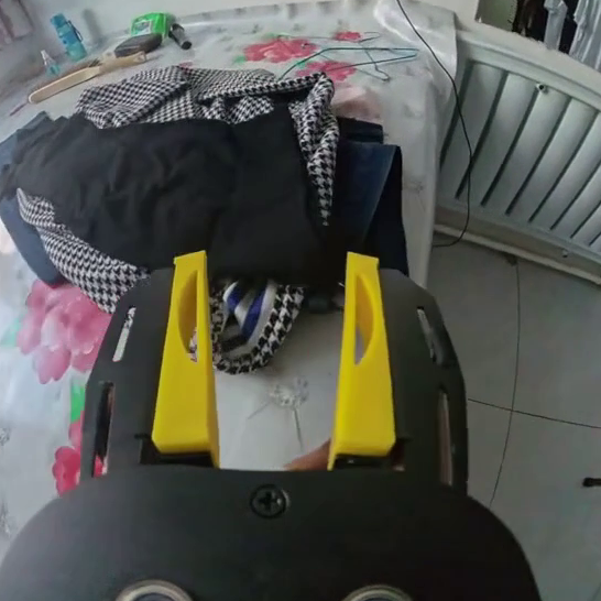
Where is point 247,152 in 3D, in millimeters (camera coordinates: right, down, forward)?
(-61, -176, 336)

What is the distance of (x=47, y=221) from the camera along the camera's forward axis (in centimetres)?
34.0

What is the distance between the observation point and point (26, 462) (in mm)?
224

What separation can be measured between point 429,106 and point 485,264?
1.047m

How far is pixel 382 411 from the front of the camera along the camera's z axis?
7.0 cm

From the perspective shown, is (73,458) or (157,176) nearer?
(73,458)

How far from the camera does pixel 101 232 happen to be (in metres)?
0.306

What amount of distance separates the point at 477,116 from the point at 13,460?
126.8 cm

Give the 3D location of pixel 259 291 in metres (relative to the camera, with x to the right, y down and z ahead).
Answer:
(-0.036, -0.008, 0.271)

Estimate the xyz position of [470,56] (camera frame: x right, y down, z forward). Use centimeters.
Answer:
(49.2, -63.1, 60.7)

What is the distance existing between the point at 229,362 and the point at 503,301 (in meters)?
1.350

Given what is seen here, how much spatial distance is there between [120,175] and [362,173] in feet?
0.977

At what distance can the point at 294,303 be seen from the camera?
27.2 centimetres

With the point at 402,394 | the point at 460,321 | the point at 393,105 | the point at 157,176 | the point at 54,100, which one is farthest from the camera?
the point at 460,321

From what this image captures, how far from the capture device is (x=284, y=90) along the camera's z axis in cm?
38.7

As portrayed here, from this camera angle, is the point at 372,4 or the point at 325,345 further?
the point at 372,4

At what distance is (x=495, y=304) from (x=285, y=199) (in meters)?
1.272

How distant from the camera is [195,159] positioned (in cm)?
32.3

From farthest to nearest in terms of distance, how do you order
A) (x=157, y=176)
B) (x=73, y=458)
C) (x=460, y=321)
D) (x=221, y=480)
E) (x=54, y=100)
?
(x=460, y=321)
(x=54, y=100)
(x=157, y=176)
(x=73, y=458)
(x=221, y=480)

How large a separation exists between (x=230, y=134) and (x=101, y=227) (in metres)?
0.200

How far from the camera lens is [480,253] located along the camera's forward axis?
1.317m

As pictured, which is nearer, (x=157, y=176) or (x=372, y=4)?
(x=157, y=176)

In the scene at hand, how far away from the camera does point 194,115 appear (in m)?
0.377
